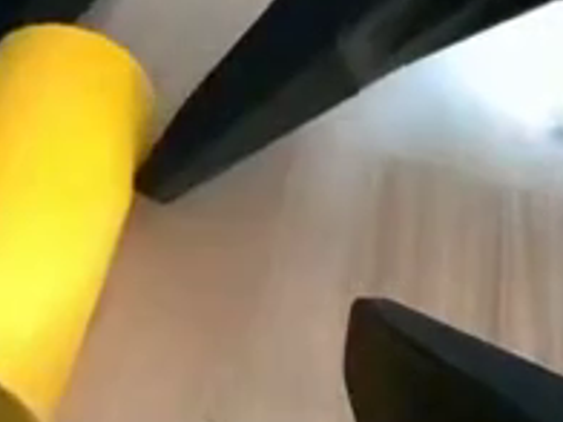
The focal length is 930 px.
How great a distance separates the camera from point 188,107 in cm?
13.7

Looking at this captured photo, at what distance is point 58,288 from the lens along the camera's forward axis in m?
0.118

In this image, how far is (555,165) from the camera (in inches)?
7.21

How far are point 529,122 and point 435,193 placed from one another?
2.8 centimetres

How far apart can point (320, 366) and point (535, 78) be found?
0.271ft

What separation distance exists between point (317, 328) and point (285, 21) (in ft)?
0.157

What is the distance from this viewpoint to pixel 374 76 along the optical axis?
150 millimetres

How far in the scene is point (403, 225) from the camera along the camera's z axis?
0.167 m

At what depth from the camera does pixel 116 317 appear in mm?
144

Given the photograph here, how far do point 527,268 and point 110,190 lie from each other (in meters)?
0.072

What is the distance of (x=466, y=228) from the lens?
16.9cm

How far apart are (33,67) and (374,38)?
49mm

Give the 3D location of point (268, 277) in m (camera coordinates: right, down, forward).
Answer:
(-0.003, 0.011, 0.155)

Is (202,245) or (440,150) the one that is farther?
(440,150)

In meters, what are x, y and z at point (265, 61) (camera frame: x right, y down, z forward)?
(-0.003, -0.021, 0.133)

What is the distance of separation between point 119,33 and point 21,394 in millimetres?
98

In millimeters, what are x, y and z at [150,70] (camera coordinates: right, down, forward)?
(-26, -27, 182)

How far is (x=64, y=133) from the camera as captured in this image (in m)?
0.128

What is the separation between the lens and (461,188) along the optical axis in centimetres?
17.5
